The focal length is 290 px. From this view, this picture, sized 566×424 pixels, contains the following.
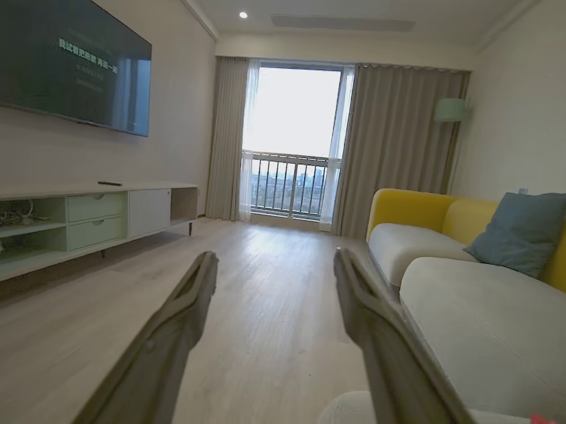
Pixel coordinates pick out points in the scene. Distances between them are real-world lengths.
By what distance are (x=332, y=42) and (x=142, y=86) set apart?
2.366 m

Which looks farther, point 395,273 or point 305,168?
point 305,168

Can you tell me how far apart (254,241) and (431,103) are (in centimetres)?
264.3

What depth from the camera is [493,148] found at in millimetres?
2697

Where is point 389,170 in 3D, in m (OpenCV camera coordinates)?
(1.286, -0.500, 3.583)

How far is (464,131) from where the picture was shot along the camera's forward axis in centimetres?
338.0

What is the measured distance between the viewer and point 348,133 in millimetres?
3600

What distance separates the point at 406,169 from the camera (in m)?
3.569

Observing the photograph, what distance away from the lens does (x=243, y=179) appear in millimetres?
3796

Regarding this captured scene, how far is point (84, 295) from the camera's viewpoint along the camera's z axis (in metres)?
1.410

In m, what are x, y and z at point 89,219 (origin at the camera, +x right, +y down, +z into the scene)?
(-1.049, 0.041, 1.541)

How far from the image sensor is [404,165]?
356.5 cm

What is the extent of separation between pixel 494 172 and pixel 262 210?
2559 millimetres

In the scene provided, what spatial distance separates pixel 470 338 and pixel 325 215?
2.931 metres

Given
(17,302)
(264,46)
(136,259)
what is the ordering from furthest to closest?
(264,46), (136,259), (17,302)

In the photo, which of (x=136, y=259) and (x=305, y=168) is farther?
(x=305, y=168)

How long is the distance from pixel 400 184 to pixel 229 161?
2.141m

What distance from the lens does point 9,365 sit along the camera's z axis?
88.3cm

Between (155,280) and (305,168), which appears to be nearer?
(155,280)

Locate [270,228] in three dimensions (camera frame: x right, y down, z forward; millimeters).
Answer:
(-149, 203, 3572)

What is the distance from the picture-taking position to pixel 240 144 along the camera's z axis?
12.176 feet

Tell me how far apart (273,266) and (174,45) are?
2.271 meters

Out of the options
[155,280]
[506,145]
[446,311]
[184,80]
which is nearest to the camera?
[446,311]
